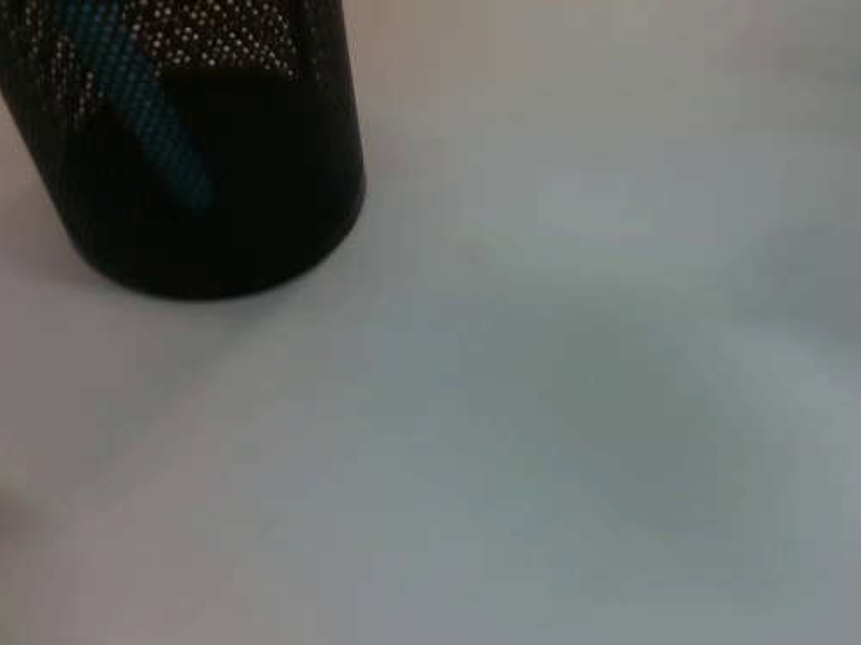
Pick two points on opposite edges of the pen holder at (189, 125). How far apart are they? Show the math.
True size: about 7.5 cm
Edge pixels: (30, 150), (360, 150)
Size in pixels = 360 - 30 = 330 px
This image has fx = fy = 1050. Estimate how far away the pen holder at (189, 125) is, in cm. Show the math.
Distance from the camera = focal length * true size / size in pixels = 1050 * 7.5 / 330 = 23.9 cm
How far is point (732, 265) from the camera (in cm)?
28.1
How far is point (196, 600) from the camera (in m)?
0.23
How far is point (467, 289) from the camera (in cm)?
27.4
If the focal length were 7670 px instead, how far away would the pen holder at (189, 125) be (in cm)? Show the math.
Distance from the camera = focal length * true size / size in pixels = 7670 * 7.5 / 330 = 174.3 cm
